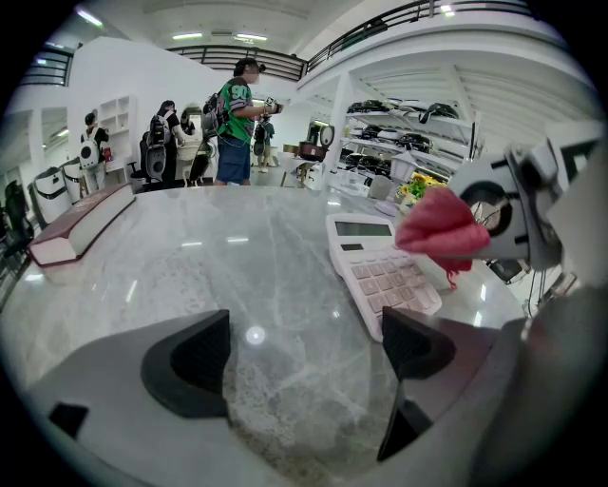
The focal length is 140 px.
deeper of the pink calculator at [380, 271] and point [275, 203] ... point [275, 203]
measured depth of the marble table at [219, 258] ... 6in
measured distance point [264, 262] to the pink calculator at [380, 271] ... 5in
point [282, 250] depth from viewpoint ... 7in
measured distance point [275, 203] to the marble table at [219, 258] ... 7in
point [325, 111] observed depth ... 164in
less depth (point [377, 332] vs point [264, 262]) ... point [377, 332]
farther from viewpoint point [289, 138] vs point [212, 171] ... point [289, 138]
